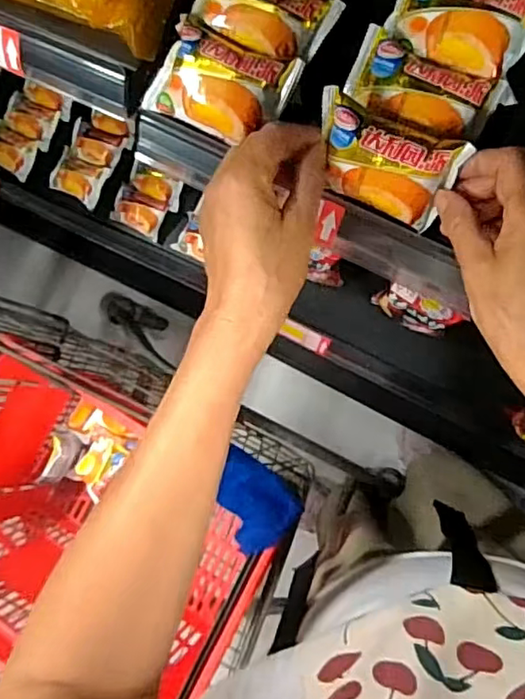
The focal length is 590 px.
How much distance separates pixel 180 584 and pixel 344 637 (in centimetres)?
9.9

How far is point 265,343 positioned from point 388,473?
943 mm

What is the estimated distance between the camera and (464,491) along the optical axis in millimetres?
870

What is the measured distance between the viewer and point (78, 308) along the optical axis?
56.09 inches

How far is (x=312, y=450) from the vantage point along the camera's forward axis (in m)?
1.087

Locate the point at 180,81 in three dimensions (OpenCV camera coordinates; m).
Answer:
(-0.058, -0.191, 0.403)

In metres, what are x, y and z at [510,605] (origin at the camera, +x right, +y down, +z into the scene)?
(0.153, 0.154, 0.377)

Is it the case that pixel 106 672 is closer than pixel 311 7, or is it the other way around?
pixel 106 672

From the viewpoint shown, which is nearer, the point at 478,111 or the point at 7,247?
the point at 478,111

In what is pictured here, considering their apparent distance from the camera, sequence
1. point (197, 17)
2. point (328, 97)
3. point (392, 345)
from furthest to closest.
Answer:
point (392, 345) > point (197, 17) > point (328, 97)

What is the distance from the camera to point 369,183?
1.227 ft

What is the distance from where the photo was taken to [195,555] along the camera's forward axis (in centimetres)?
37.1

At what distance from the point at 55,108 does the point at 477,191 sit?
89.6 cm

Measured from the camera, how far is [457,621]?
14.06 inches

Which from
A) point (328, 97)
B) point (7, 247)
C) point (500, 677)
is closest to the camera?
point (500, 677)

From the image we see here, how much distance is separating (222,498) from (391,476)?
0.606 metres

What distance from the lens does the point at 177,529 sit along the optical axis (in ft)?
1.171

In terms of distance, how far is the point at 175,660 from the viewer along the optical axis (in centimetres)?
88.3

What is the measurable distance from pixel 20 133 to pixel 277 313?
890 mm

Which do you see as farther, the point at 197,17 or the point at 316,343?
the point at 316,343

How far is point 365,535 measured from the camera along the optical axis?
2.329 feet

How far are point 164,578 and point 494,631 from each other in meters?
0.190

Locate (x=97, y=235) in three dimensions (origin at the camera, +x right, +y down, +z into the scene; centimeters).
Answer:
(-29.2, -20.8, 106.7)
